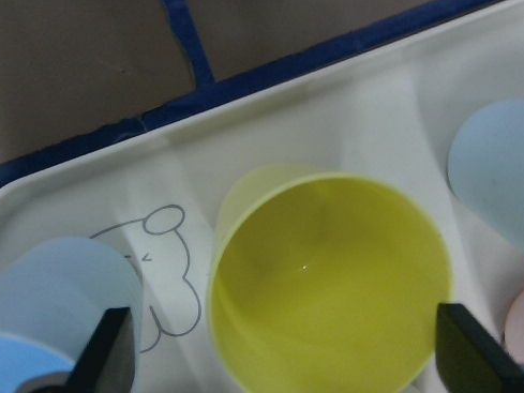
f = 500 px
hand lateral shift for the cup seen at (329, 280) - 0.9 inches to the right
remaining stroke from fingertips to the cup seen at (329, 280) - 2.0 inches
